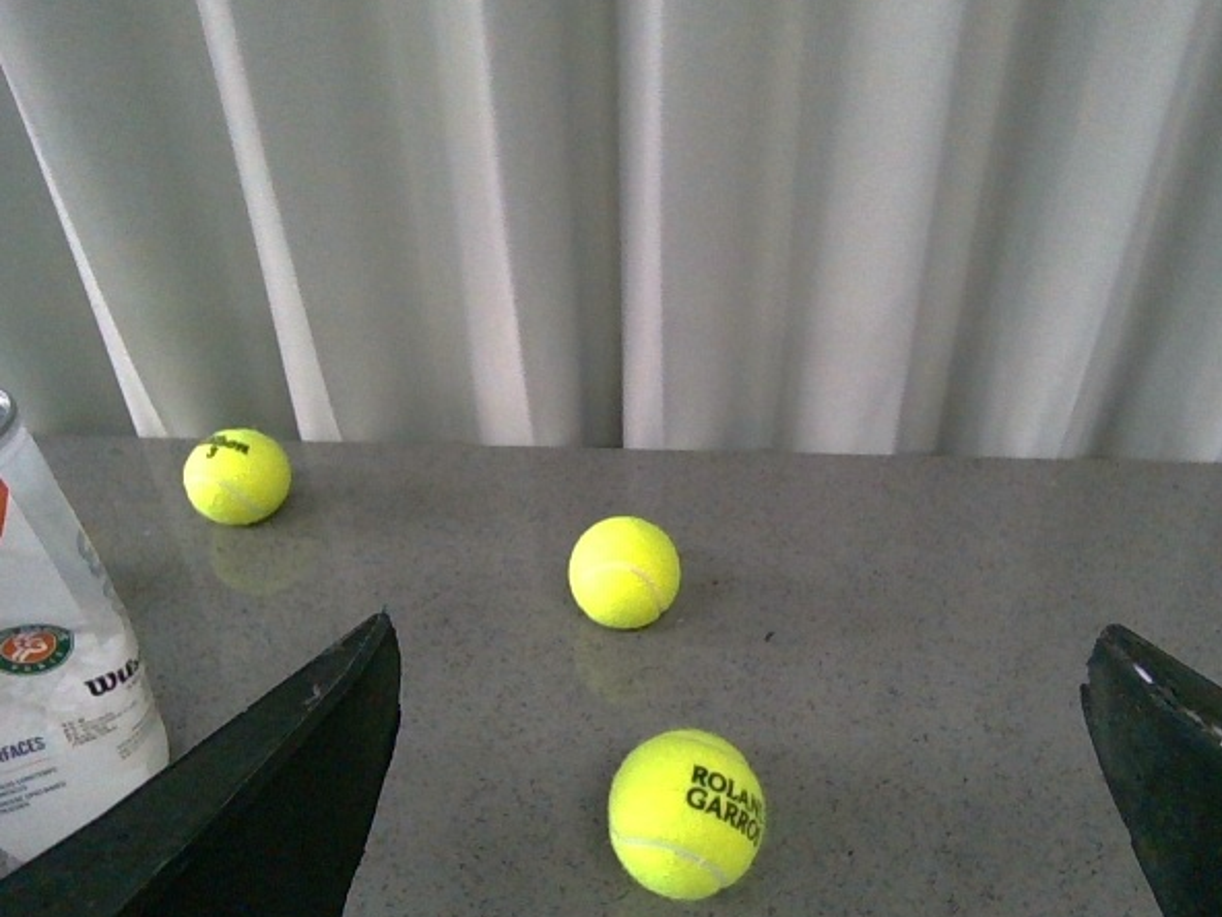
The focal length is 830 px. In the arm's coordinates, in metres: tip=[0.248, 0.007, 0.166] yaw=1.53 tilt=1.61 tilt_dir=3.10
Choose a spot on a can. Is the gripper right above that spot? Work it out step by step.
Can: pixel (85, 742)
Where the gripper would land: below the image
Error right in the image ≈ -0.257 m
Error up in the image ≈ 0.168 m
Image right, in the arm's axes = (cos(yaw), sin(yaw)) = (cos(1.53), sin(1.53)) = (0.041, 0.999)
Image up, in the arm's axes = (-sin(yaw), cos(yaw)) = (-0.999, 0.041)
Move = error right × image right + error up × image up = -0.257 × (0.041, 0.999) + 0.168 × (-0.999, 0.041) = (-0.178, -0.250) m
New position = tip + move = (0.248, 0.007) + (-0.178, -0.250) = (0.070, -0.243) m
Distance to move = √((-0.178)² + (-0.250)²) = 0.307 m
Lined up (within 0.02 m)? 0.307 ≥ 0.02, so no
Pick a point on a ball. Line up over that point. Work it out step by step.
Ball: pixel (686, 794)
Where the gripper would land: below the image
Error right in the image ≈ -0.005 m
Error up in the image ≈ 0.154 m
Image right, in the arm's axes = (cos(yaw), sin(yaw)) = (cos(1.53), sin(1.53)) = (0.041, 0.999)
Image up, in the arm's axes = (-sin(yaw), cos(yaw)) = (-0.999, 0.041)
Move = error right × image right + error up × image up = -0.005 × (0.041, 0.999) + 0.154 × (-0.999, 0.041) = (-0.154, 0.001) m
New position = tip + move = (0.248, 0.007) + (-0.154, 0.001) = (0.094, 0.008) m
Distance to move = √((-0.154)² + 0.001²) = 0.154 m
Lined up to begin with (within 0.02 m)? 0.154 ≥ 0.02, so no
